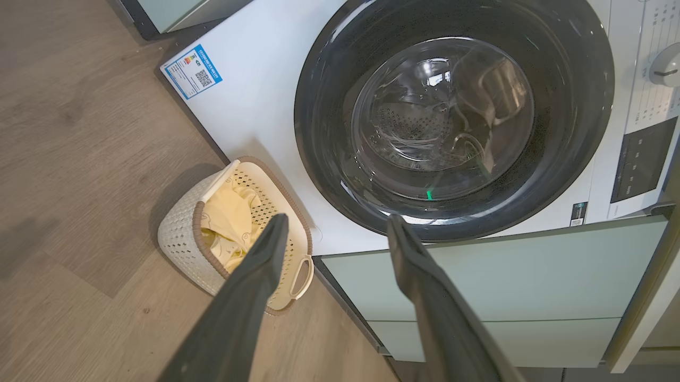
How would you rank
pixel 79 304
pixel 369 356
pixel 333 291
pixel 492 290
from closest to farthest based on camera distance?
pixel 79 304
pixel 492 290
pixel 333 291
pixel 369 356

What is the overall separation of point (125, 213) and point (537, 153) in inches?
27.65

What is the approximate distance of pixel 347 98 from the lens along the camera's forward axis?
446 millimetres

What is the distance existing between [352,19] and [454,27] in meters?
0.143

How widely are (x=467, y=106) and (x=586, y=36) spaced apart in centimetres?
16.9

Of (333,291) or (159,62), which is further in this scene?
(333,291)

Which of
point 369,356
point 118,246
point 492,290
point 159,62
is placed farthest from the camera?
point 369,356

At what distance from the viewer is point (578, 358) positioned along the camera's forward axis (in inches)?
34.21

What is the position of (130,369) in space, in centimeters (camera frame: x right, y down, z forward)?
(-32.6, 28.8, 38.3)

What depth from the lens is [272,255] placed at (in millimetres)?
87

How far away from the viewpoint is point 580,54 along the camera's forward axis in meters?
0.330

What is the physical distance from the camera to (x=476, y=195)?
0.506 meters

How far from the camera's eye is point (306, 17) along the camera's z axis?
387 millimetres

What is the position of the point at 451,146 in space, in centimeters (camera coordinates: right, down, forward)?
(20.6, -7.2, 48.2)

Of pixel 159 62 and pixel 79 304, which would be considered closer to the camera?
pixel 79 304

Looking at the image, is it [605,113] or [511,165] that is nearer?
[605,113]

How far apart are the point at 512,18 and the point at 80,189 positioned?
25.99 inches

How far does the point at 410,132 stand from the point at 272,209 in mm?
355

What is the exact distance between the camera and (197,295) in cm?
50.6

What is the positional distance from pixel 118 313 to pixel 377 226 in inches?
18.84

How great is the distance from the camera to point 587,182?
17.65 inches

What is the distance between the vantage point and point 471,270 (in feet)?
2.215

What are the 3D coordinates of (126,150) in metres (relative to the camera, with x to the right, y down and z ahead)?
(-0.376, -0.061, 0.446)
